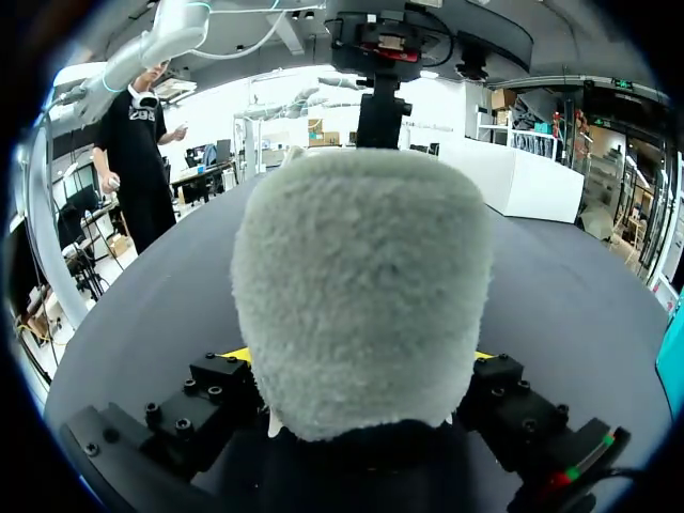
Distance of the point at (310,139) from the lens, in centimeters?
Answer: about 366.7 cm
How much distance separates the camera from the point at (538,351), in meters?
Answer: about 0.121 m
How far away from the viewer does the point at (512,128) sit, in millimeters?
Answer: about 2616 mm
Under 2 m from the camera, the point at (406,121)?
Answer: no
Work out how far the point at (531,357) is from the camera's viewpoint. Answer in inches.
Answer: about 4.6 in
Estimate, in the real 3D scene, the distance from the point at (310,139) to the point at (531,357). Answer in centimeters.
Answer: about 438.7 cm
